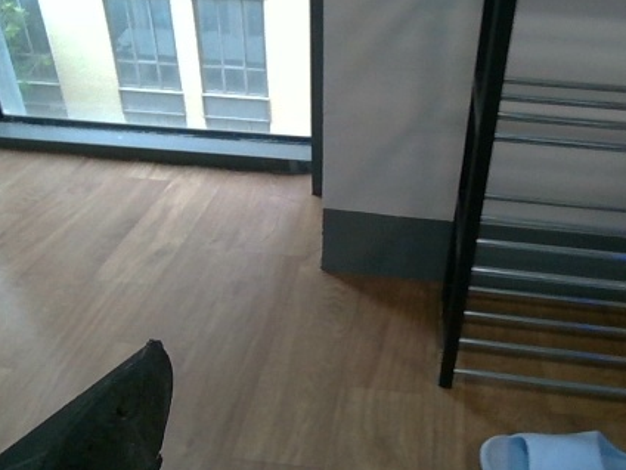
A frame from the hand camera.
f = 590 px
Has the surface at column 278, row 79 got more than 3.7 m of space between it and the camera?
nope
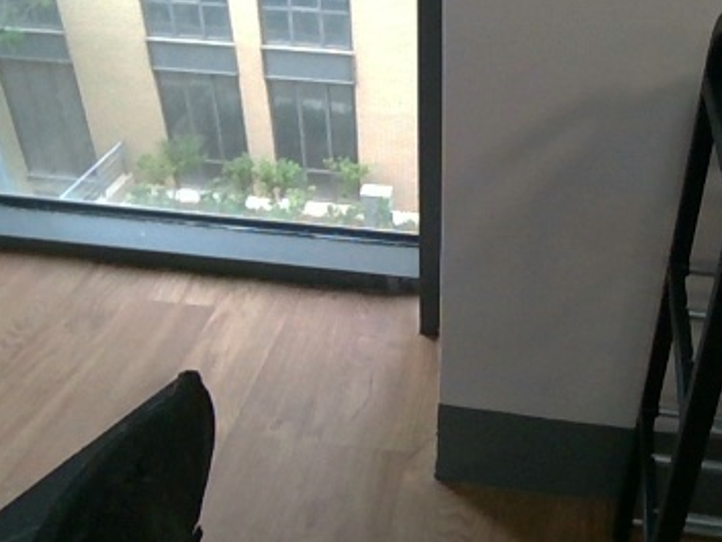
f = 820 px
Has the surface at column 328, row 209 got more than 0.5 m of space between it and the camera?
yep
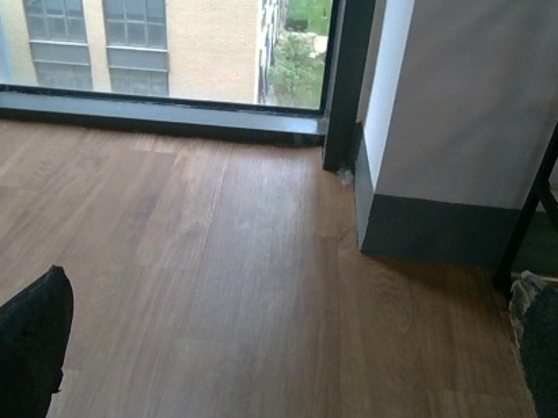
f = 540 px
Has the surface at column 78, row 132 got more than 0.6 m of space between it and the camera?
yep
